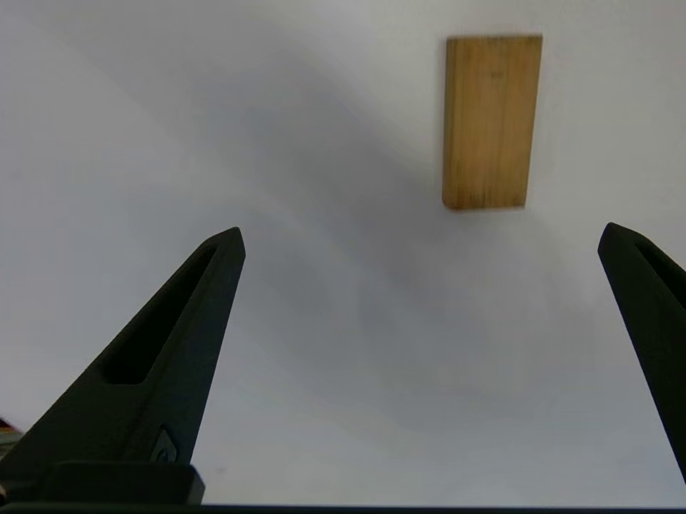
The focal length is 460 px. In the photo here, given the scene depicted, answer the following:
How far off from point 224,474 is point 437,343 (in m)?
0.149

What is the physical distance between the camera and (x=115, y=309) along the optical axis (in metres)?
0.237

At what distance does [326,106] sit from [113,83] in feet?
0.289

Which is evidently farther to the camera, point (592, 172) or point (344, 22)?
point (592, 172)

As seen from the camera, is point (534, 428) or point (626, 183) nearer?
point (626, 183)

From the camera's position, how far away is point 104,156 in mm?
210

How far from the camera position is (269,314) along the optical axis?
0.240m

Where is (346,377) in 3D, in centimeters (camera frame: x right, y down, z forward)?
(0.3, 6.7, 25.6)

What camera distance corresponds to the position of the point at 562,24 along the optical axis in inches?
7.63

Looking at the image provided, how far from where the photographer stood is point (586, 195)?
0.726ft

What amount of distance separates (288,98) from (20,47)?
106 mm

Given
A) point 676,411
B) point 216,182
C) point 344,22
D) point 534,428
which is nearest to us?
point 676,411

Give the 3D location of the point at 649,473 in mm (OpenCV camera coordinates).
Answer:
(206, 146, 291)

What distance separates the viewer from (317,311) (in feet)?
0.789

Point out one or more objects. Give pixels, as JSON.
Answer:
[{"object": "bar", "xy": [491, 122]}]

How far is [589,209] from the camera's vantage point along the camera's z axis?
22.4 cm

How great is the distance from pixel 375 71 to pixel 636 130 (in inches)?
5.05

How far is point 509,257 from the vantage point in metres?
0.232
